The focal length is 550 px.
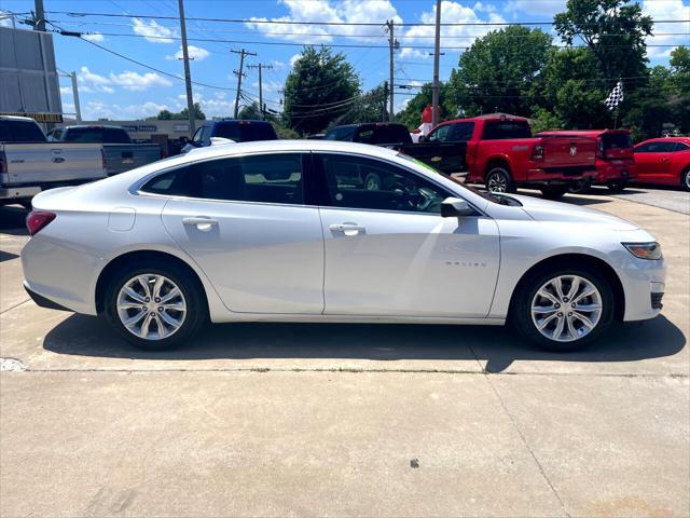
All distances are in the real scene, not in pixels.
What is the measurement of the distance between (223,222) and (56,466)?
189cm

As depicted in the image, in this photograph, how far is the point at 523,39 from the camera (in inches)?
2778

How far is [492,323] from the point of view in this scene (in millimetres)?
4191

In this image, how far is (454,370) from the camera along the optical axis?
3.95 meters

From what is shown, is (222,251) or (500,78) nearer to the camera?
(222,251)

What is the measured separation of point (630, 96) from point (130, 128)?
46639 millimetres

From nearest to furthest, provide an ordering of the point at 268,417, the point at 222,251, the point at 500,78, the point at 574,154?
the point at 268,417
the point at 222,251
the point at 574,154
the point at 500,78

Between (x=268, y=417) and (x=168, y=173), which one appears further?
(x=168, y=173)

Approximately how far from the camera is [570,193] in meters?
15.6

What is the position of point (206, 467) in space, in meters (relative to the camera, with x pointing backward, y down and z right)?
(-2.85, 1.08, -0.72)

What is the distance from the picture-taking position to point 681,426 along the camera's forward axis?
328 centimetres

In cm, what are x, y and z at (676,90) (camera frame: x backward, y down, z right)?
(-5547, -1703, 3346)

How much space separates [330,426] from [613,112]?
5469cm

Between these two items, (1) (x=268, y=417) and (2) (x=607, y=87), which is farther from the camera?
(2) (x=607, y=87)

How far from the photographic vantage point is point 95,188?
4258 mm

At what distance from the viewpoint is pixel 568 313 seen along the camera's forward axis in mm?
4156

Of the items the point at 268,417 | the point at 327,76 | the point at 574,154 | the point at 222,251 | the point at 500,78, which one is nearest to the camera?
the point at 268,417

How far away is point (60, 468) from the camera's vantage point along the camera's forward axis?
9.31ft

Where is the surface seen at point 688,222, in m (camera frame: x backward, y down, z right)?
(-10.16, -0.67, 6.34)

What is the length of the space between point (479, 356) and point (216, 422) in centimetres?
203

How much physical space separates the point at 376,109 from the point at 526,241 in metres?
70.0

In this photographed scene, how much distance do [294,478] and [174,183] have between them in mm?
2436

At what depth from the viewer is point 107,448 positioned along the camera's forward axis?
300 cm
